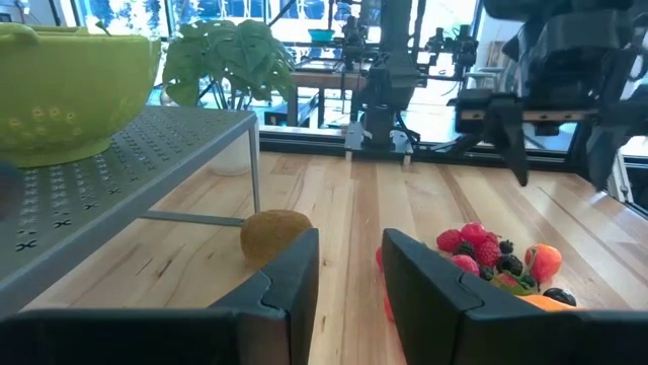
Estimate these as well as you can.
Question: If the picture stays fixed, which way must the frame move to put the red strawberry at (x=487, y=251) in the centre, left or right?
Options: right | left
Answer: right

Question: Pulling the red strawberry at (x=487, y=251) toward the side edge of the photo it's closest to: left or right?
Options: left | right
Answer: right

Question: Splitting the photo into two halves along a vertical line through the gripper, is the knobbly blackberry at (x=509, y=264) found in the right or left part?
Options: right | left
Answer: right

